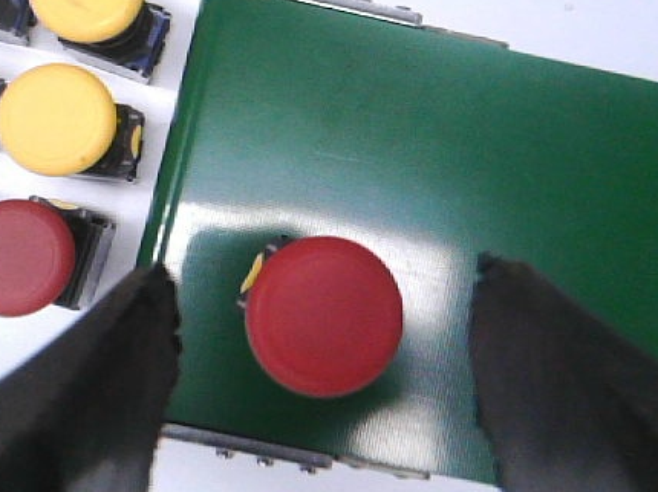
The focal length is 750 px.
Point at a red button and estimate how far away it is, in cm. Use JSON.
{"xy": [325, 301], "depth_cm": 16.9}
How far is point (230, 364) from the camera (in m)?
0.25
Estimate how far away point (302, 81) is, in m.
0.26
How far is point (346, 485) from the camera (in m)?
0.31
